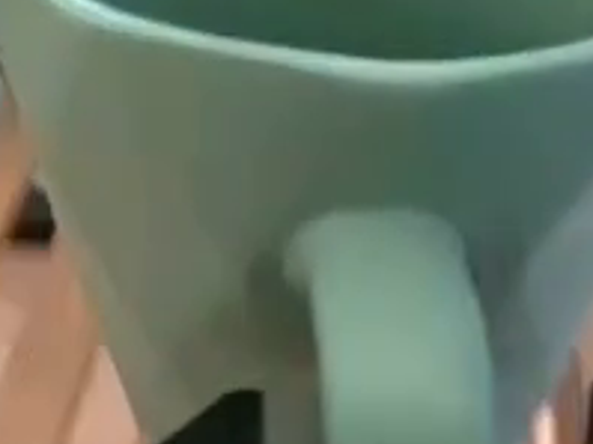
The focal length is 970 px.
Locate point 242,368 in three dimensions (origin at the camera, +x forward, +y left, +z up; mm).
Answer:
(107, 6, -16)

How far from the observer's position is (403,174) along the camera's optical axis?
0.281 feet

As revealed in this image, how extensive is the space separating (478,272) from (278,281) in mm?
20

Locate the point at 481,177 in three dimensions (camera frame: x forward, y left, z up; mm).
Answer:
(87, -17, 4)

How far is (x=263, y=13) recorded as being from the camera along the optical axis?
149mm

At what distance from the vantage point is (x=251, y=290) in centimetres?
9.8

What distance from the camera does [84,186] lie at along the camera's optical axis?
0.333ft

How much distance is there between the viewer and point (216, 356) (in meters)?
0.11

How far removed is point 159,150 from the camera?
0.09m

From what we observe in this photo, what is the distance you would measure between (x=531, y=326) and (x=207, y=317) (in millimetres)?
35

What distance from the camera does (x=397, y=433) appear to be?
77 millimetres

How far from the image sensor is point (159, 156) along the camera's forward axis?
9.1 cm

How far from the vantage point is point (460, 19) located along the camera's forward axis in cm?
14.5

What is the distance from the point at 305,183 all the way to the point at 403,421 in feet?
0.08

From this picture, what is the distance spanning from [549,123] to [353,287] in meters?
0.02

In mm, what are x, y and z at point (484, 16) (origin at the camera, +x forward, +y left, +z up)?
(143, -28, 30)
